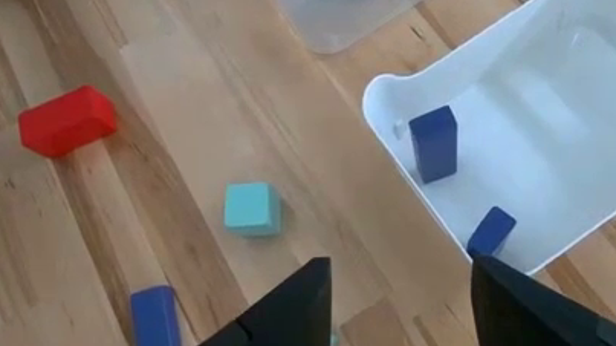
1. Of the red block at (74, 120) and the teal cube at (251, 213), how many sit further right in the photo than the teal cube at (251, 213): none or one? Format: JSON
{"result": "none"}
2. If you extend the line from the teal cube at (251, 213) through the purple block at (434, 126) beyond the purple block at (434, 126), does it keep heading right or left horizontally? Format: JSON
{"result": "right"}
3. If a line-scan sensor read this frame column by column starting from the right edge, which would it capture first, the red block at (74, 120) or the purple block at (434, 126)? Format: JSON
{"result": "the purple block"}
